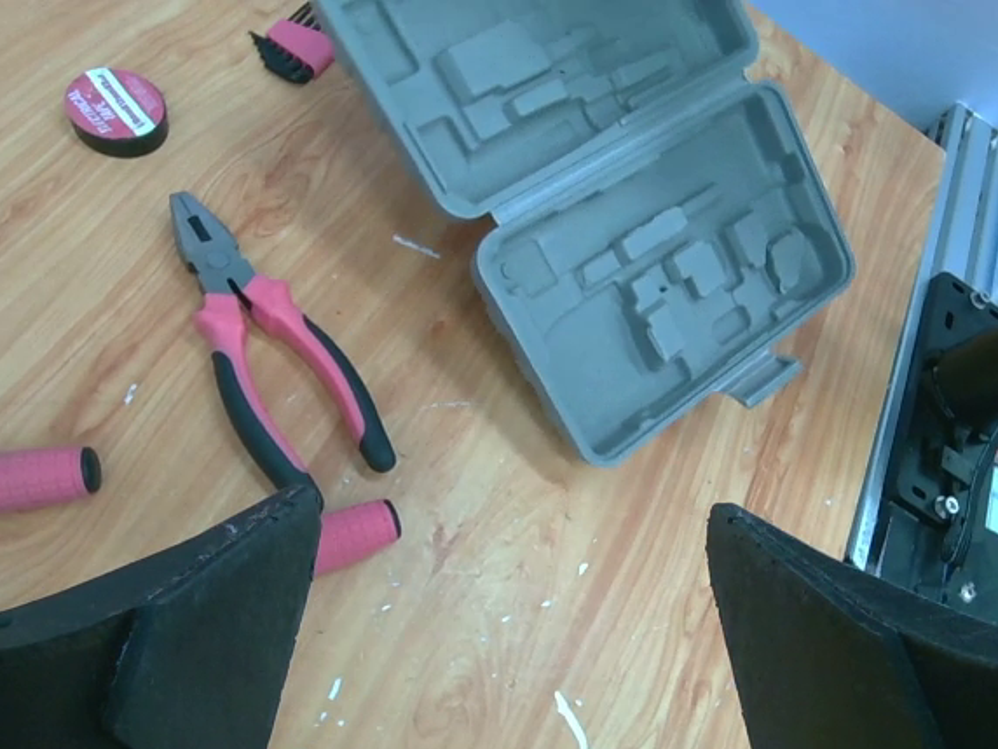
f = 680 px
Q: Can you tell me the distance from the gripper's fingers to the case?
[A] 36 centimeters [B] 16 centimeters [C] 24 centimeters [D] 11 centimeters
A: [C] 24 centimeters
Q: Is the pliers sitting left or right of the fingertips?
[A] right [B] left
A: [B] left
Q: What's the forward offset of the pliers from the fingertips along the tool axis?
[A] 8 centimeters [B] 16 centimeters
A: [B] 16 centimeters
